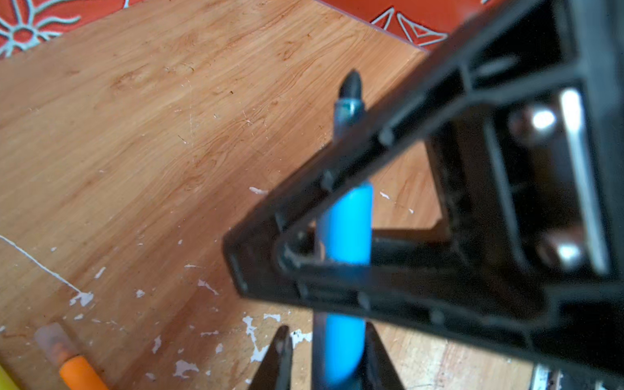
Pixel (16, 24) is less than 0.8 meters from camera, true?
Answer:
Yes
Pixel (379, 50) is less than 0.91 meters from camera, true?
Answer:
Yes
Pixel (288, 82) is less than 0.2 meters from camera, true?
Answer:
No
